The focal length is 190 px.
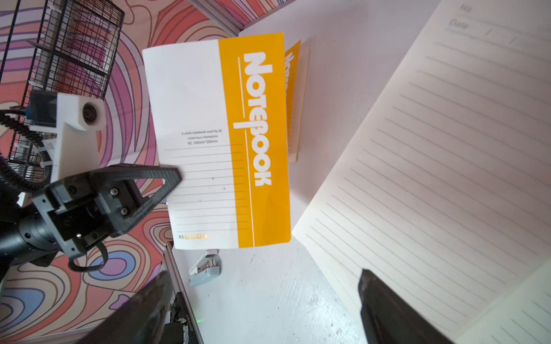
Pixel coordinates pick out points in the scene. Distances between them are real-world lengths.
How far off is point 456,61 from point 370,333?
15.5cm

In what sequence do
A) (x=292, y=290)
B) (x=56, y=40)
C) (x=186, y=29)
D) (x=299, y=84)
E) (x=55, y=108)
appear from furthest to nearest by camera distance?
(x=186, y=29)
(x=56, y=40)
(x=299, y=84)
(x=292, y=290)
(x=55, y=108)

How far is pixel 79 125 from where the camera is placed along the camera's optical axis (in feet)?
0.632

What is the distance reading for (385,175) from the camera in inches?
5.60

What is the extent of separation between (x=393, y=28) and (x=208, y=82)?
0.792 ft

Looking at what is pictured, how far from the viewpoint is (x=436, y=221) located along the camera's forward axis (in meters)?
0.134

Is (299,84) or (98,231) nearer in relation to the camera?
(98,231)

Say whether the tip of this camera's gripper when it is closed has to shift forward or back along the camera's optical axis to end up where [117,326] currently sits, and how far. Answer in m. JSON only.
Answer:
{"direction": "back", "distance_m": 0.033}

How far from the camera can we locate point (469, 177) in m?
0.125

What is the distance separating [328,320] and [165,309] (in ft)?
0.681

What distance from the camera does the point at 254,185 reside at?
0.217 metres

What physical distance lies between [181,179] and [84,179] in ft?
0.285

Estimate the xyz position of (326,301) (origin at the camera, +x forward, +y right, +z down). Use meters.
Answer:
(0.232, 0.071, 0.146)

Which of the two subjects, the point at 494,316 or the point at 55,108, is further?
the point at 55,108

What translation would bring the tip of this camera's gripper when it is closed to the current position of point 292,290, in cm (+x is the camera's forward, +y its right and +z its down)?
(17.5, 3.4, 10.6)

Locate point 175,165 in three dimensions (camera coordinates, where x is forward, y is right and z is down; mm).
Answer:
(217, -104, -6)

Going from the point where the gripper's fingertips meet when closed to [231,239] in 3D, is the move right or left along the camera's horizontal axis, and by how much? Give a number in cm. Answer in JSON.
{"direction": "left", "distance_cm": 4.4}

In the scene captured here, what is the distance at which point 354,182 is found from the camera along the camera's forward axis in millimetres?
150

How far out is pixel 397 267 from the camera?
0.146m

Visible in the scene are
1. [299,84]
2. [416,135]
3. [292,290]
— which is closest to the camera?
[416,135]

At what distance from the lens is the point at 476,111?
119 millimetres

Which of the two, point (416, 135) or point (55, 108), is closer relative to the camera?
point (416, 135)

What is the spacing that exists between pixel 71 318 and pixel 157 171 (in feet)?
2.330

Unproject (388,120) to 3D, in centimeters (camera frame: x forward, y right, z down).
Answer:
(14.1, 8.9, -3.5)

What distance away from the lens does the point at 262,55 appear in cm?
19.0

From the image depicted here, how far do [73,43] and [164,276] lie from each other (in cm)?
60.1

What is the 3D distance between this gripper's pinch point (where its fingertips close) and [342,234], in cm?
8.5
